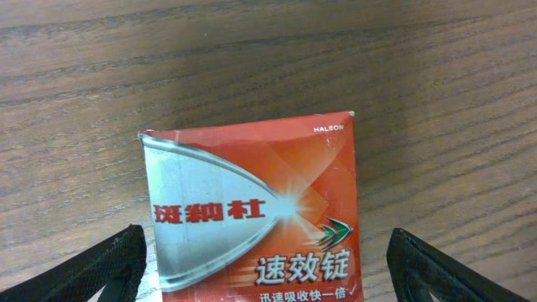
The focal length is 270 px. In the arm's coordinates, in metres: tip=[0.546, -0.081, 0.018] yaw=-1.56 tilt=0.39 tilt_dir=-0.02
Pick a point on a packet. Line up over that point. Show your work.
Packet: at (252, 180)
Going straight down, the gripper lands at: (265, 249)
Error right in the picture ≈ -0.004 m
Error up in the picture ≈ 0.026 m
Picture right, in the arm's axes = (cos(yaw), sin(yaw)) = (cos(-1.56), sin(-1.56)) = (0.011, -1.000)
Picture up, in the arm's axes = (-sin(yaw), cos(yaw)) = (1.000, 0.011)
Move = error right × picture right + error up × picture up = -0.004 × (0.011, -1.000) + 0.026 × (1.000, 0.011) = (0.026, 0.004) m
Goal = tip + move = (0.546, -0.081) + (0.026, 0.004) = (0.572, -0.077) m
Length of the move = √(0.026² + 0.004²) = 0.026 m
Lined up before the move (within 0.02 m)? 0.026 ≥ 0.02, so no
